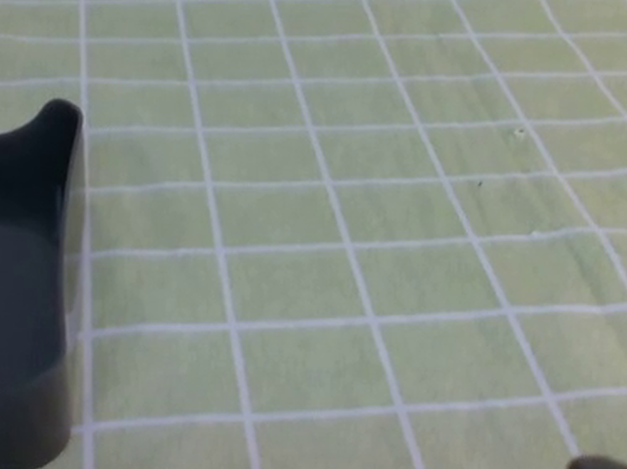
[request] As seen in the photo, which lies farther from the camera: the point at (118,448) or the point at (208,287)?
[reply] point at (208,287)
[request] Given 30 inches, is the point at (367,422) nearer the camera than that? (Y/N)
[reply] Y
[request] Please determine how far apart the point at (310,392) and the point at (582,47) are. Measure in inches. Round it. Digits only.
[reply] 12
[request] What's nearer the camera in this picture, the point at (582,47) or the point at (310,392)?
[reply] point at (310,392)
